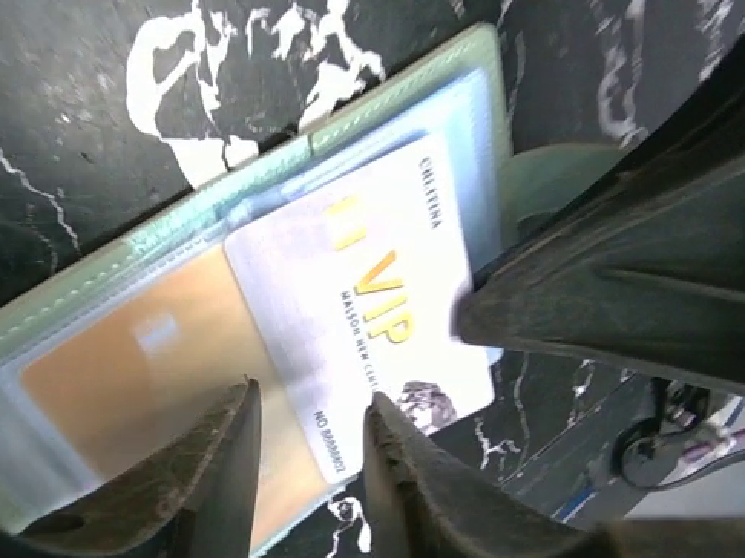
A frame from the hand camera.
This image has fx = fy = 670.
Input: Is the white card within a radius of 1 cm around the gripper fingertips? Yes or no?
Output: no
